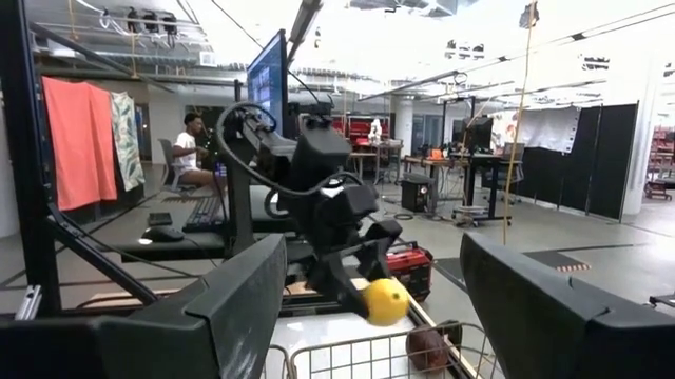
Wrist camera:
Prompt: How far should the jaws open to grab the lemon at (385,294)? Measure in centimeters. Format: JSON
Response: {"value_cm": 4.9}

